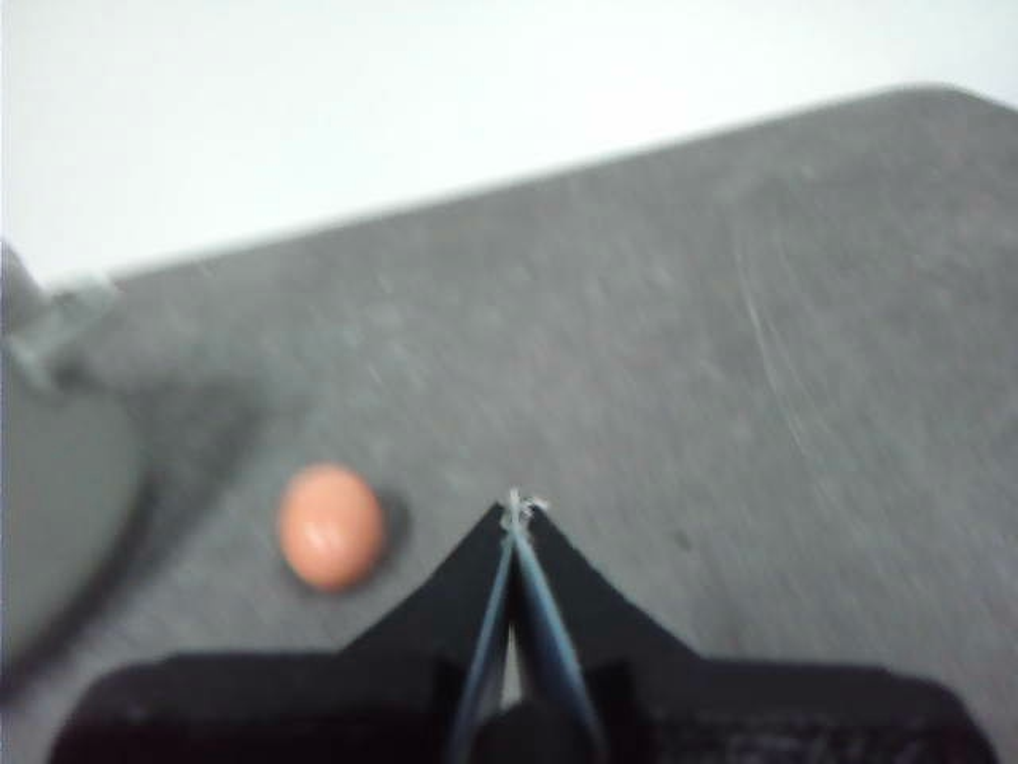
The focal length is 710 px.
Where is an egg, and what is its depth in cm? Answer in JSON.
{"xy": [331, 527], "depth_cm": 30.3}
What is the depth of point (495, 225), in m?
0.652
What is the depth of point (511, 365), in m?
0.442
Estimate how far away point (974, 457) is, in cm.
29.8
